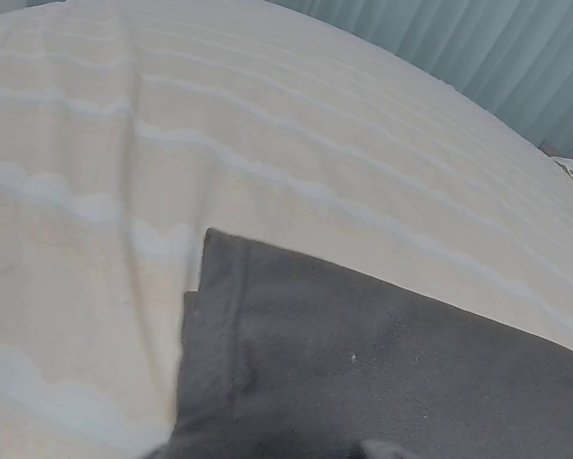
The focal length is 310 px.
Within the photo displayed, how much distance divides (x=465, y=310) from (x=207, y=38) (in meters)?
0.403

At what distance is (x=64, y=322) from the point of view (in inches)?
3.30

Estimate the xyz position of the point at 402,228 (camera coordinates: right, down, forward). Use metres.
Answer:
(0.073, -0.003, 0.189)

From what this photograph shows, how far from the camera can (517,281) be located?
20.6cm

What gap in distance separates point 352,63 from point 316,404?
1.875 ft

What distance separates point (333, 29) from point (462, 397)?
106.0 centimetres

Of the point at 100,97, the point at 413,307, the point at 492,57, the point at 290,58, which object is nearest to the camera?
the point at 413,307

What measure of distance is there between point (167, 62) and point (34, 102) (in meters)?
0.128

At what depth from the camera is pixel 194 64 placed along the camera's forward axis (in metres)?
0.272

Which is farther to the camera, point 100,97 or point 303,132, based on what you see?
point 303,132

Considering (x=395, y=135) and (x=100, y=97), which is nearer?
(x=100, y=97)

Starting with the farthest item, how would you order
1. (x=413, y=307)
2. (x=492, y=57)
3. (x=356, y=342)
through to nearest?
(x=492, y=57) → (x=413, y=307) → (x=356, y=342)

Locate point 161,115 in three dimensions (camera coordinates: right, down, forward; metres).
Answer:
(-0.078, -0.075, 0.185)

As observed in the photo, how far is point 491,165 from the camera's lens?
0.415 metres

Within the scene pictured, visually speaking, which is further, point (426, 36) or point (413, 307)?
point (426, 36)

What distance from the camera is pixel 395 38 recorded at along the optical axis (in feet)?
4.101

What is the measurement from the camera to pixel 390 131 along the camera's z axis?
31.5 cm

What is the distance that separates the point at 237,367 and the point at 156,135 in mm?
138

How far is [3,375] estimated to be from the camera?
0.064 m

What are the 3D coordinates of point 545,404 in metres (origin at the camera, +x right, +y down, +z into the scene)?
(0.179, 0.107, 0.147)

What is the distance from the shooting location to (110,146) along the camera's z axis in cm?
14.7

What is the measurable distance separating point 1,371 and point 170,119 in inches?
6.45

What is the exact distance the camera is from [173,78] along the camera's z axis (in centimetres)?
23.4
